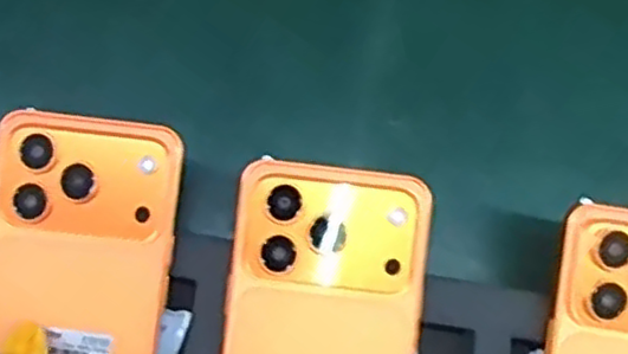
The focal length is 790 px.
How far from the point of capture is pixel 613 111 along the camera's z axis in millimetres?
406

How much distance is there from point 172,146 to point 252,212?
0.043 m

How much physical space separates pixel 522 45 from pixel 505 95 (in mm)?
27

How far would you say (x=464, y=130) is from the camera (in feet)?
1.286

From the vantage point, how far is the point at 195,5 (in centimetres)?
38.7

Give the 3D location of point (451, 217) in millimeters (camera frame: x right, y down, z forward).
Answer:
(63, 18, 380)

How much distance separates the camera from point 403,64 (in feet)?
1.293

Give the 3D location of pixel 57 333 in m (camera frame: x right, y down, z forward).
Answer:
(-0.104, 0.063, 0.312)

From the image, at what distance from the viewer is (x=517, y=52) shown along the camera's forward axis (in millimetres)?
402

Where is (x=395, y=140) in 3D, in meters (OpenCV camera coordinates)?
(0.038, -0.018, 0.385)

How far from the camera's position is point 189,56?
382mm

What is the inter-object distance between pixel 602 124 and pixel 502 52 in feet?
0.197

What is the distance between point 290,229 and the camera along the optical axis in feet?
1.044

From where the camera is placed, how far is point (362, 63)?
0.392m

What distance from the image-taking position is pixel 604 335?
32.9 cm
